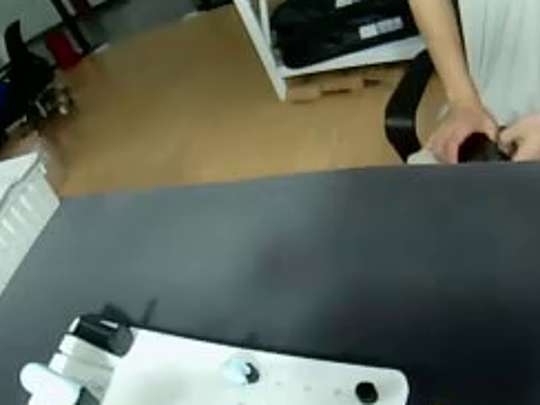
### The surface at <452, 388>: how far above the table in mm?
Around 0 millimetres.

